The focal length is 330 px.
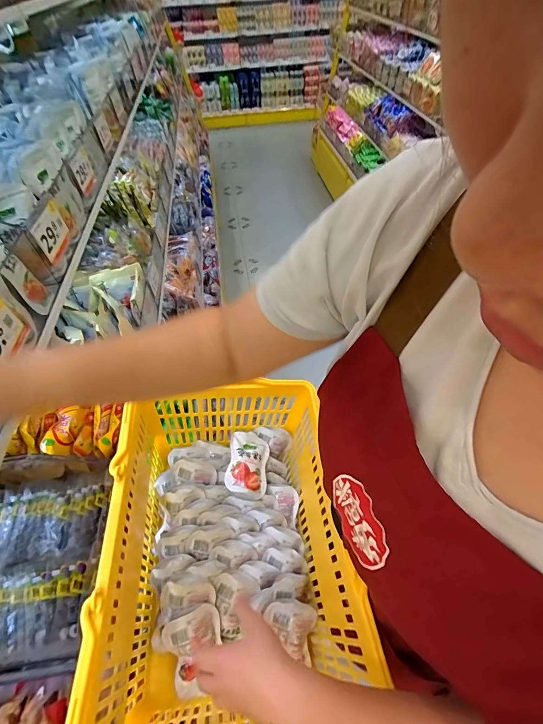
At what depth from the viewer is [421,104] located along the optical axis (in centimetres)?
166.8

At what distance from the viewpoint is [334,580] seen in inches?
17.66

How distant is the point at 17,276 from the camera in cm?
40.0

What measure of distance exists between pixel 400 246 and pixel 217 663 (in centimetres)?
46.1

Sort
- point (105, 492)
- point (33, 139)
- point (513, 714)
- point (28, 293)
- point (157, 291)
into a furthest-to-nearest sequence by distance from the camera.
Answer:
point (157, 291) → point (33, 139) → point (105, 492) → point (28, 293) → point (513, 714)

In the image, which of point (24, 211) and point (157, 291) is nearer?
point (24, 211)

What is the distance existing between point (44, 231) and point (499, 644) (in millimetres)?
634

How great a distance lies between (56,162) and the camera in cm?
53.3

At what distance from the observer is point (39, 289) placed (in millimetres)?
436

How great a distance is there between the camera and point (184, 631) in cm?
48.5

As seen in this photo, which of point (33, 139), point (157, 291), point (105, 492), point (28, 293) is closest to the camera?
point (28, 293)

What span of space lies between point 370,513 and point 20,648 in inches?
17.26

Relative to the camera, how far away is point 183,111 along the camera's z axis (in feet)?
7.055

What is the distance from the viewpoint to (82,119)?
26.20 inches

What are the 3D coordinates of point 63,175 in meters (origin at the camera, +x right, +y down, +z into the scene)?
(-0.348, -0.312, 0.545)

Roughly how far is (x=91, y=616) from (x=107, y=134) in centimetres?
91.1

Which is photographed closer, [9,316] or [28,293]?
[9,316]

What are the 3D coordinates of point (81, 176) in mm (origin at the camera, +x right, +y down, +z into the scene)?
(-349, -341, 600)

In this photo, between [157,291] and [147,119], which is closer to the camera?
[157,291]

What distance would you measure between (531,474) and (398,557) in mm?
114

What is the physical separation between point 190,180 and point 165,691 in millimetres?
1764

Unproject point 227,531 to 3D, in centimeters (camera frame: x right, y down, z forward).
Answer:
(-7.5, 28.8, 55.3)

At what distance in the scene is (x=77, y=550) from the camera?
0.444 metres
